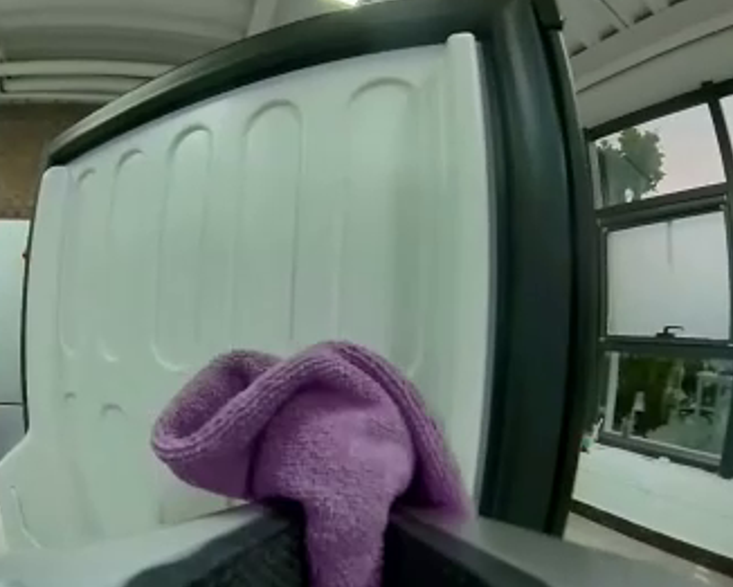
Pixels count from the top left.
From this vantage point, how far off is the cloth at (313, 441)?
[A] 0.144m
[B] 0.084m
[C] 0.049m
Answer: B
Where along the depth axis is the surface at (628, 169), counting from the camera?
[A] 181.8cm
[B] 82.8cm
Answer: A
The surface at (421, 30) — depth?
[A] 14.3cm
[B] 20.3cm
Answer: A
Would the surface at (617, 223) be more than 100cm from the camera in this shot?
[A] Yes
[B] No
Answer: A
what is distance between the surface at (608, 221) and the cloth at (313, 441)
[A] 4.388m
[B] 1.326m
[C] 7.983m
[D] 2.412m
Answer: D
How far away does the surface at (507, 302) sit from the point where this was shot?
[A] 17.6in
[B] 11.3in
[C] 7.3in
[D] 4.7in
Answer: D
